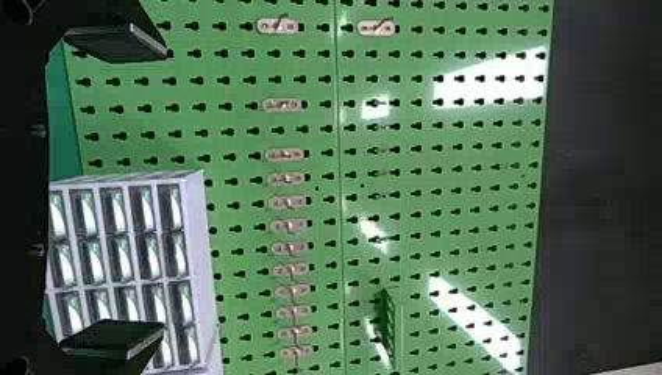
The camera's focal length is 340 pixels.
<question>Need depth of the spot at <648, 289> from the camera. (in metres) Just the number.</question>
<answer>1.010</answer>
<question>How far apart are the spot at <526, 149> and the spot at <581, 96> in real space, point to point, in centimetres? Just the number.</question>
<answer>24.5</answer>
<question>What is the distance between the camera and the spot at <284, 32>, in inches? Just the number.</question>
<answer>25.7</answer>
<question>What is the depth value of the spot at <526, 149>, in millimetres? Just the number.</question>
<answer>785</answer>
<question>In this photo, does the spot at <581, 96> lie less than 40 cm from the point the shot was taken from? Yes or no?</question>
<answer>No</answer>
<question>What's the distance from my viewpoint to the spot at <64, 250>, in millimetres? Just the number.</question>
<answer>507</answer>
